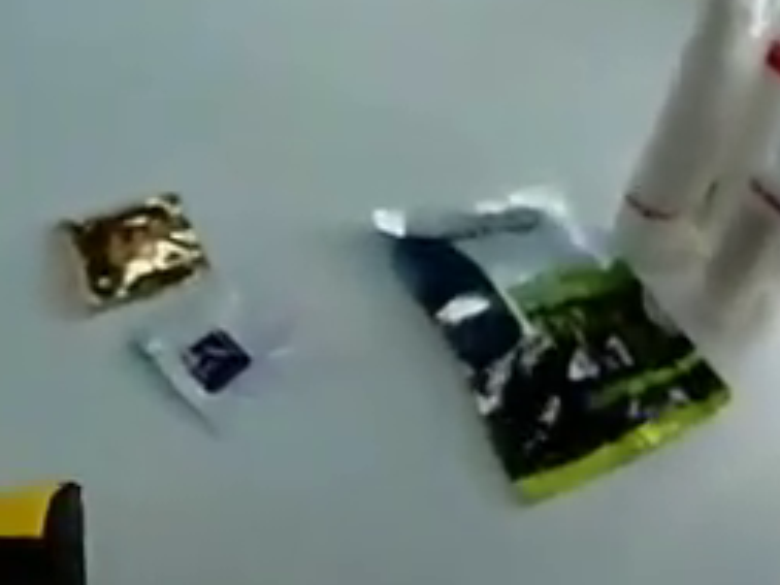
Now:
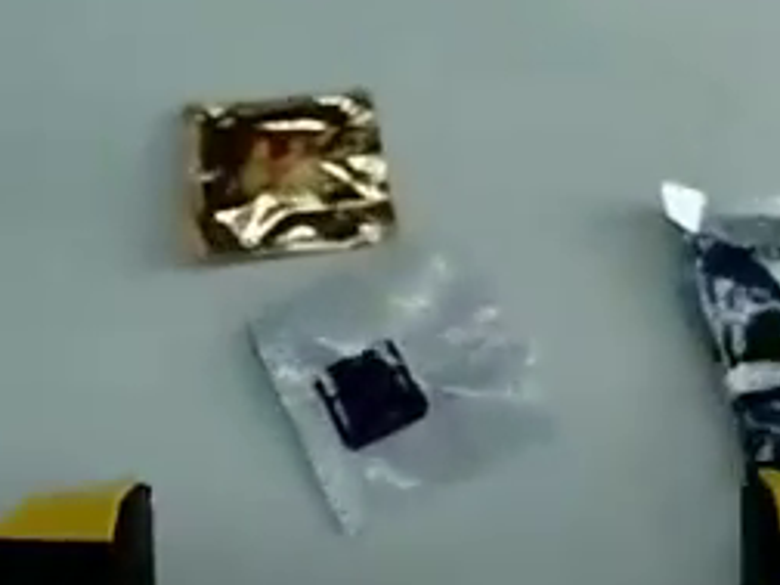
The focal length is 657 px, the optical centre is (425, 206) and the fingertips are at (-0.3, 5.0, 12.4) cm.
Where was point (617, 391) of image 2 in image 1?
[364, 335]
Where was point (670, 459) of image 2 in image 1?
[407, 368]
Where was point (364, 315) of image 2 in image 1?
[202, 318]
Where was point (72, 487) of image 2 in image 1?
[4, 488]
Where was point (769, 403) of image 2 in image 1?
[468, 326]
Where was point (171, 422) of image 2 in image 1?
[86, 413]
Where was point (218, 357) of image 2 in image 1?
[117, 360]
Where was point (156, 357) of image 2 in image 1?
[68, 377]
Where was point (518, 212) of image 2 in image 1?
[283, 245]
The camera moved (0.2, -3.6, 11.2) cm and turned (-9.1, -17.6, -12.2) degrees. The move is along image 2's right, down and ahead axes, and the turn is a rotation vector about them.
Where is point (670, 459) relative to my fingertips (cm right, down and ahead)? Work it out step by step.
In image 1: (407, 368)
Lens distortion: too large to triangulate
Estimated depth ≈ 15.1 cm
Right of the camera ≈ 6.3 cm
Down from the camera ≈ 6.5 cm
Offset = (right, down, depth) - fingertips = (6.3, 6.5, 15.1) - (-0.3, 5.0, 12.4) = (6.6, 1.5, 2.7) cm
If I closed now, would that point be between the fingertips? no
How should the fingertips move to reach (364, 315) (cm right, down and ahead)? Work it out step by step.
In image 1: (202, 318)
Lens distortion: small
With the camera's turn undone = (202, 318) rotated by (9.1, 17.6, 12.2) degrees = (405, 184)
Parallax in y = 184 - 315 = -131 px
Pixels from centre = 184 - 206 = -22 px
Depth = (focal length × move down - pixels from centre × move ahead) / parallax = (657 × (-3.6) - (-22) × 11.2) / (-131) = (-2365.2 - (-246.4)) / (-131) = -2118.8 / (-131) = 16.2 cm
Right of the camera = (x - centre x) × depth / focal length = (364 - 425) × 16.2 / 657 = -1.5 cm
Down from the camera = (y - centre y) × depth / focal length = (315 - 206) × 16.2 / 657 = 2.7 cm
Offset = (right, down, depth) - fingertips = (-1.5, 2.7, 16.2) - (-0.3, 5.0, 12.4) = (-1.2, -2.3, 3.8) cm
If I closed now, would that point be between the fingertips? no
